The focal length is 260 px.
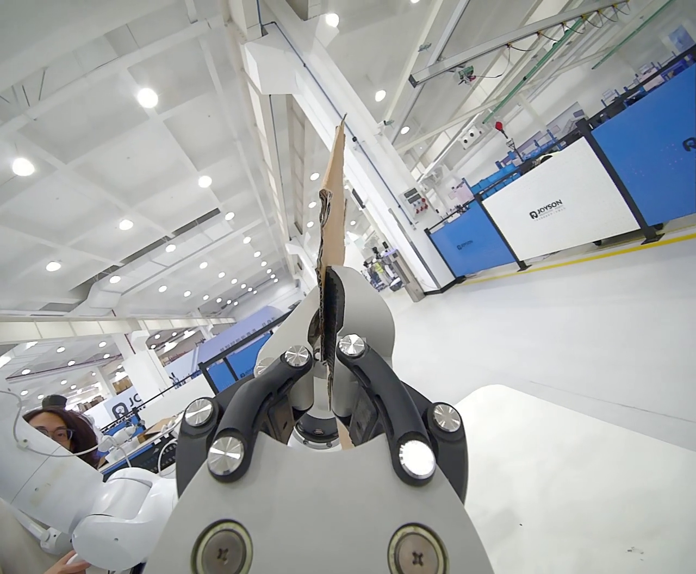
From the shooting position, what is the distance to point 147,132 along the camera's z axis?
3.05 meters

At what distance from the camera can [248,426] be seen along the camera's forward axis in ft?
0.22

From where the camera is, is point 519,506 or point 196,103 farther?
point 196,103

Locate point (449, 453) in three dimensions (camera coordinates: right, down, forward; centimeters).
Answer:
(3.1, 4.3, 6.3)

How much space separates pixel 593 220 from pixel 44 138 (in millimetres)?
5376

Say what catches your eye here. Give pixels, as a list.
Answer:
- carton (332, 217)

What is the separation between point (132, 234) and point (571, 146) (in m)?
5.73

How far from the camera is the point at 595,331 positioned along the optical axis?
1.41m

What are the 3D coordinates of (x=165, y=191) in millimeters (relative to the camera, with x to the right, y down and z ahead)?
(-2459, -1387, 3904)

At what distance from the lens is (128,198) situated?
361.1cm

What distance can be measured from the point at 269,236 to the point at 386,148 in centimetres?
384.5

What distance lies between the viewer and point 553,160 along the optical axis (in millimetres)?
2242

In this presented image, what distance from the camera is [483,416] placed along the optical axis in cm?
48.2

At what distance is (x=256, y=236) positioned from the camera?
20.628ft

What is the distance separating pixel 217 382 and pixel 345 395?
4.737 feet

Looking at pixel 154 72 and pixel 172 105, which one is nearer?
pixel 154 72

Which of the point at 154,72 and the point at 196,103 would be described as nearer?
the point at 154,72

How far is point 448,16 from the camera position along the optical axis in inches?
126.07
